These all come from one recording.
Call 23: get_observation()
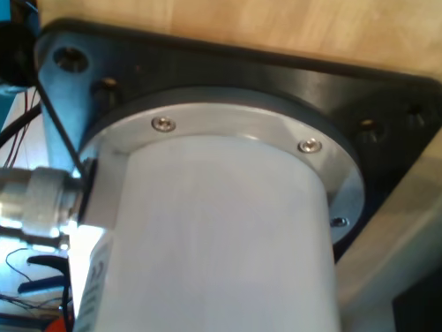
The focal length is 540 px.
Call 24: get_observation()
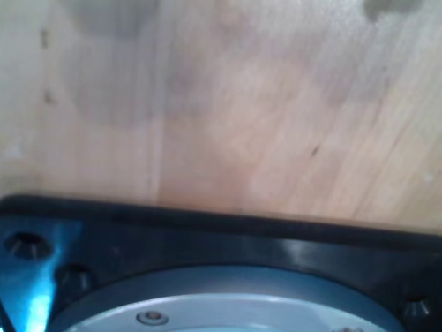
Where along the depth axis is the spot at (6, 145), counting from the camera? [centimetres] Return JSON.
{"value_cm": 11.9}
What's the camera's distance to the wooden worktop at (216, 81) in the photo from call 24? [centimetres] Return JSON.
{"value_cm": 10.7}
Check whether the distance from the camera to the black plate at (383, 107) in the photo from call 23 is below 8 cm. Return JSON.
{"value": false}
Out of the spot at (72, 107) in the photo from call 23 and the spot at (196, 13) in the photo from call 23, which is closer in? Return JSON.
{"value": "spot at (196, 13) in the photo from call 23"}
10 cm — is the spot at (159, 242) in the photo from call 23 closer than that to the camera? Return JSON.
{"value": false}
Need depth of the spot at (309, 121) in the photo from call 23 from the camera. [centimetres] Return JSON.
{"value_cm": 18.9}
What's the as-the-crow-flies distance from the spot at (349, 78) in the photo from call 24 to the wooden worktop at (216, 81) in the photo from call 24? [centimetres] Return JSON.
{"value_cm": 2.6}
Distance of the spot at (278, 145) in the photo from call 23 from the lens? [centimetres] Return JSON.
{"value_cm": 19.6}
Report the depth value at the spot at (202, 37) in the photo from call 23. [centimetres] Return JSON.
{"value_cm": 17.6}
